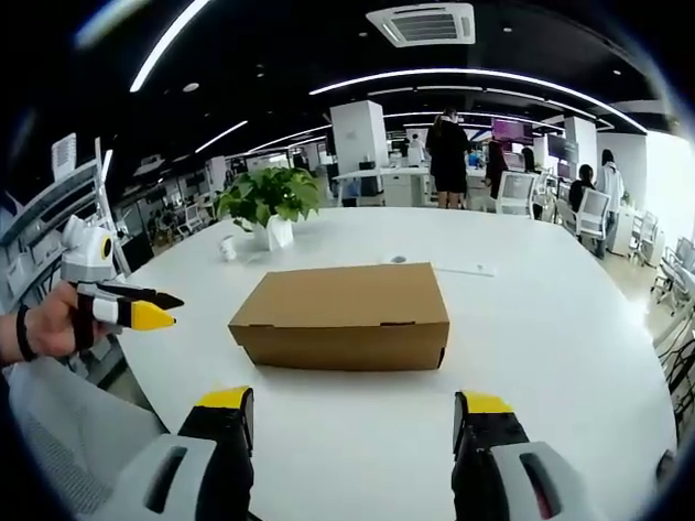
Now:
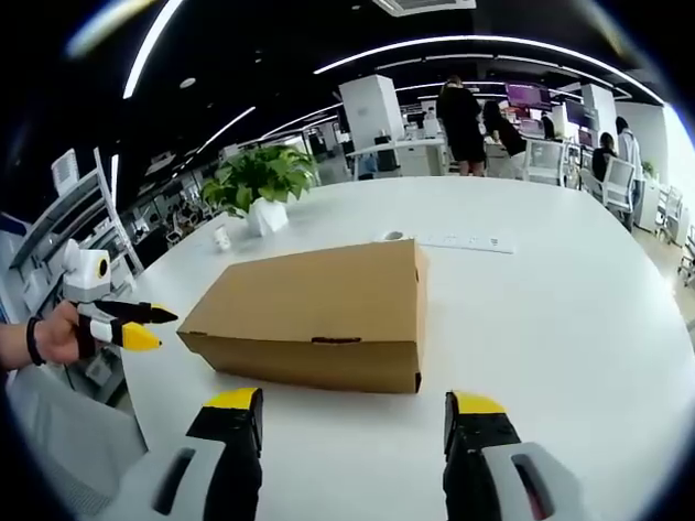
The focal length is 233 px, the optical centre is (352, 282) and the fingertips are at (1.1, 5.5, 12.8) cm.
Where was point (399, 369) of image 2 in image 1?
[427, 346]
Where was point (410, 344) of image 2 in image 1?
[444, 324]
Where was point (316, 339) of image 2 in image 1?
[383, 324]
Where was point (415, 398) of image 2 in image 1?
[435, 371]
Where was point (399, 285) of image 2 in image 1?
[423, 293]
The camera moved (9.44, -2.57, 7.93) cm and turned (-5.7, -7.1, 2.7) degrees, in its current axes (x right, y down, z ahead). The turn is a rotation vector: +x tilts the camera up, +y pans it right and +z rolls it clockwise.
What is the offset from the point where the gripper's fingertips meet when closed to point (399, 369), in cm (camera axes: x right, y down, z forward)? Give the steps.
Match in image 1: (427, 346)
Lens distortion: too large to triangulate
Depth ≈ 18.0 cm
Right of the camera ≈ 3.8 cm
Down from the camera ≈ 7.1 cm
From the fingertips = (right, down, depth) - fingertips = (3.8, 7.1, 18.0) - (1.1, 5.5, 12.8) = (2.7, 1.6, 5.2) cm
If I closed now, would that point be between the fingertips? no
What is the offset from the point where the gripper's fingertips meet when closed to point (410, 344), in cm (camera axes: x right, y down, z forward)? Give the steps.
Match in image 1: (444, 324)
Lens distortion: too large to triangulate
Depth ≈ 15.5 cm
Right of the camera ≈ 4.0 cm
Down from the camera ≈ 4.3 cm
From the fingertips = (right, down, depth) - fingertips = (4.0, 4.3, 15.5) - (1.1, 5.5, 12.8) = (2.9, -1.2, 2.7) cm
If I closed now, would that point be between the fingertips? no
